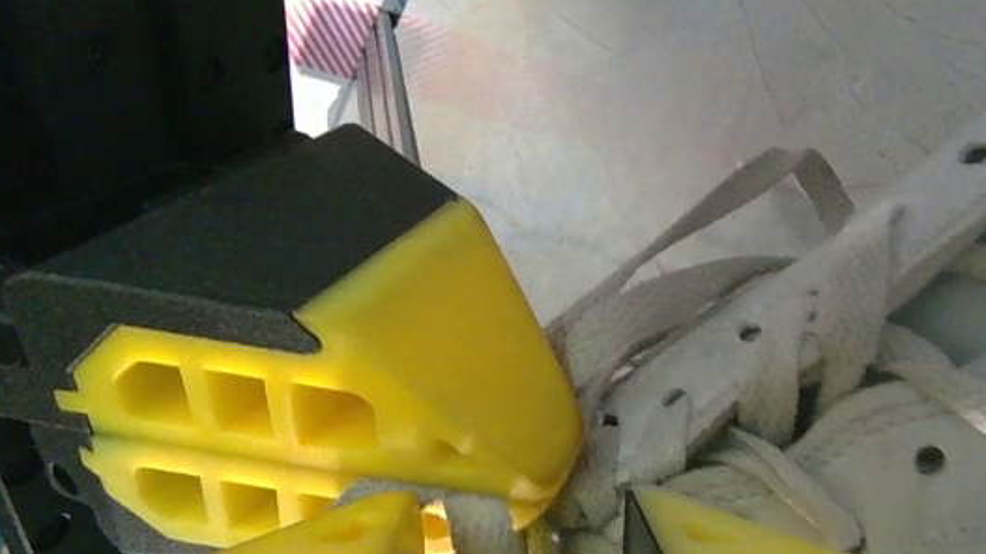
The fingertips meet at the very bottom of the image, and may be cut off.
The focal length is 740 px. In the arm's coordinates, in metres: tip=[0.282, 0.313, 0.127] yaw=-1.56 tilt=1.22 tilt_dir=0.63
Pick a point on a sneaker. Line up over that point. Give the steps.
Sneaker: at (893, 395)
Going straight down, the gripper lands at: (525, 530)
Offset right in the picture ≈ 0.031 m
Offset up in the picture ≈ 0.015 m
Picture right, in the arm's axes = (cos(yaw), sin(yaw)) = (cos(-1.56), sin(-1.56)) = (0.011, -1.000)
Picture up, in the arm's axes = (-sin(yaw), cos(yaw)) = (1.000, 0.011)
Move = offset right · picture right + offset up · picture up = 0.031 · (0.011, -1.000) + 0.015 · (1.000, 0.011) = (0.015, -0.031) m
New position = tip + move = (0.282, 0.313) + (0.015, -0.031) = (0.297, 0.282) m
Distance to move = √(0.015² + (-0.031)²) = 0.034 m
Lined up before the move (within 0.02 m)? 0.034 ≥ 0.02, so no
